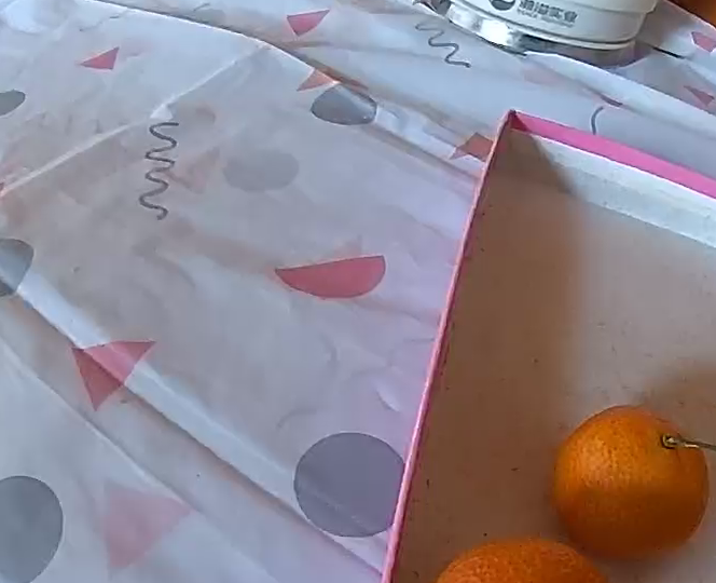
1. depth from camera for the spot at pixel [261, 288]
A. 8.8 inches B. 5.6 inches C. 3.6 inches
A
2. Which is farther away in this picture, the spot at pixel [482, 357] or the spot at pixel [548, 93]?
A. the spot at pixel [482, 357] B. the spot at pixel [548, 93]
B
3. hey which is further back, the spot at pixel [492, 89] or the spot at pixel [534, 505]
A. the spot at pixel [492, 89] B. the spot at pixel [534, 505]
A
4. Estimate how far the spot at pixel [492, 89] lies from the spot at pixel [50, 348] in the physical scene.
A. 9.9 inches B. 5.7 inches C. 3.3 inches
A
